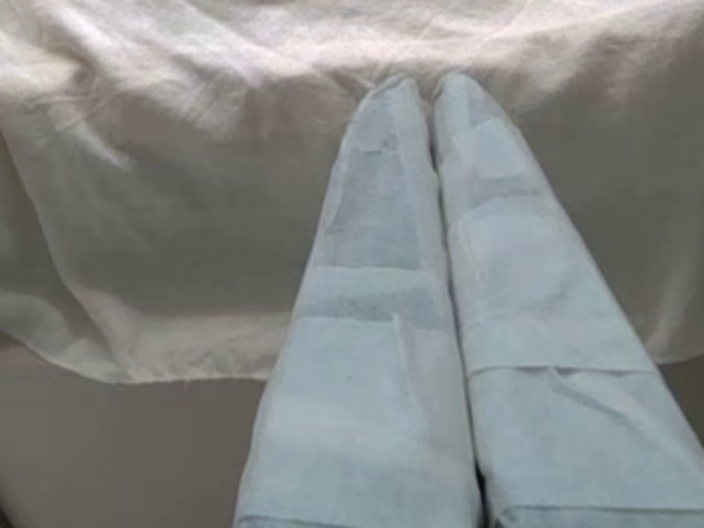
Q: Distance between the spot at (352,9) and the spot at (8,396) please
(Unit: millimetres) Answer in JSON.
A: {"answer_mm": 420}
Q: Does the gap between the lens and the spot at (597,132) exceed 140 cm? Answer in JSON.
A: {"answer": false}
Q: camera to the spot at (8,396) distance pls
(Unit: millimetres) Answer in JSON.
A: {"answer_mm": 827}
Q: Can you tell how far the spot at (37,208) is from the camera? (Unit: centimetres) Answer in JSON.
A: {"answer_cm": 77.6}
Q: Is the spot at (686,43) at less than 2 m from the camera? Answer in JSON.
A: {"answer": true}
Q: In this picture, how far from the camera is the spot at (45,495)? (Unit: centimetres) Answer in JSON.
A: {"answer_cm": 95.1}
